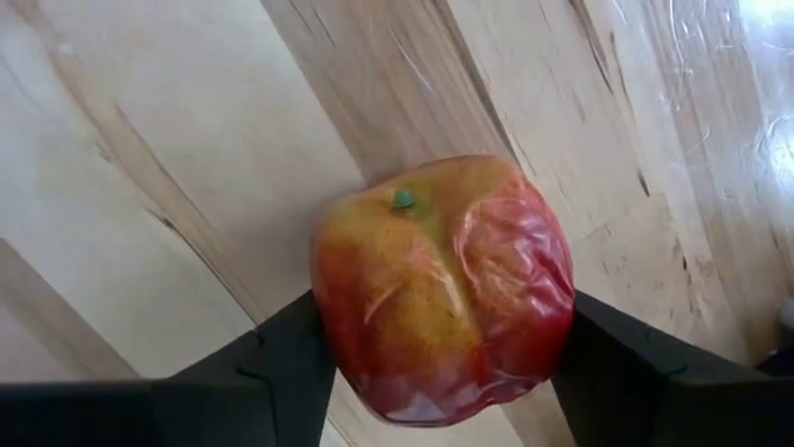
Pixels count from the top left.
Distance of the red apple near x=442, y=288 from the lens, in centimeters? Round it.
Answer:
8 centimeters
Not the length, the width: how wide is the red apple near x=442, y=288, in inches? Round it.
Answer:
2 inches
